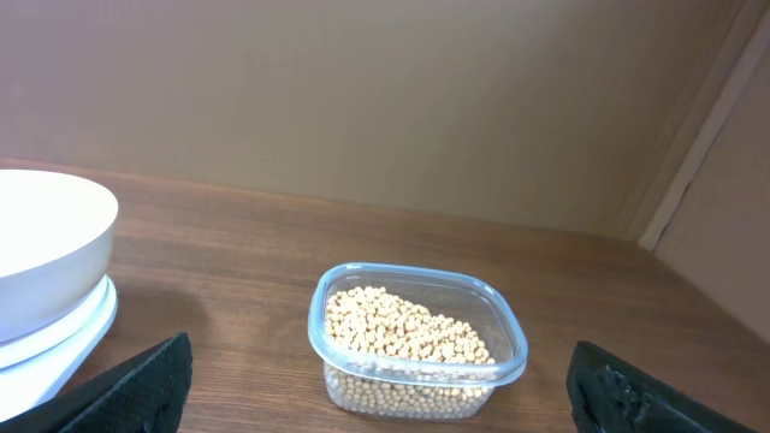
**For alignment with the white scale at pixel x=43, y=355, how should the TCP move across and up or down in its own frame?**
left 22.6 cm, then down 12.1 cm

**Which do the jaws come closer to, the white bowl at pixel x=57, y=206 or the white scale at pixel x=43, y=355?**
white scale

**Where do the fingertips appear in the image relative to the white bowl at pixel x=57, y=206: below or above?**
below

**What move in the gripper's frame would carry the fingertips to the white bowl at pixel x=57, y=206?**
left 27.4 cm, then down 5.7 cm, then forward 22.5 cm

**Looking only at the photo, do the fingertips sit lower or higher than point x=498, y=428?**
higher

